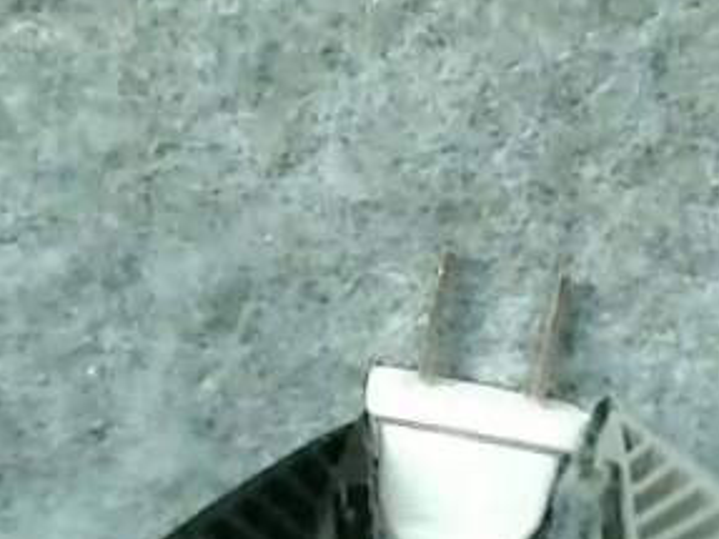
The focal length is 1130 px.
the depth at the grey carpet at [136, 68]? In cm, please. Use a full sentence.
Seen from the camera, the grey carpet at [136, 68] lies at a depth of 12.5 cm.
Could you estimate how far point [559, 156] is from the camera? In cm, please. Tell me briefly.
Along the camera's viewing axis, point [559, 156] is 12.3 cm out.
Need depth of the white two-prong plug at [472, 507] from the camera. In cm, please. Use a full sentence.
In this image, the depth of the white two-prong plug at [472, 507] is roughly 12.2 cm.
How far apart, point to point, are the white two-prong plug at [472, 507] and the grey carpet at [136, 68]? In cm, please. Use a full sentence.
Between the white two-prong plug at [472, 507] and the grey carpet at [136, 68], the distance is 6.0 cm.
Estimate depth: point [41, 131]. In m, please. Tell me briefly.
The distance between the lens and point [41, 131] is 0.126 m.
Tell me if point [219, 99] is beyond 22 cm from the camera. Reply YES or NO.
NO
